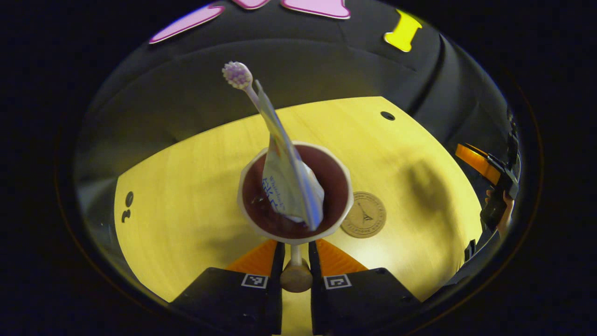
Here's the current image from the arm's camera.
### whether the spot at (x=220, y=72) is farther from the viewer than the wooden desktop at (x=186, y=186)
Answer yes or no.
no

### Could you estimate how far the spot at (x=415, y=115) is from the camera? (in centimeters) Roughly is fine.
56 centimeters, roughly.

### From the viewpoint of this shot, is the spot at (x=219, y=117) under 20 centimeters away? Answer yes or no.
no

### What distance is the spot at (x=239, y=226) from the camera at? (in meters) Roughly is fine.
About 0.22 meters from the camera.

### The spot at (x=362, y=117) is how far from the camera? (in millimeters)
Its depth is about 384 millimeters.

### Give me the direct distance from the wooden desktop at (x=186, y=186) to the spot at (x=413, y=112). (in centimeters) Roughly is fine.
That's roughly 99 centimeters.

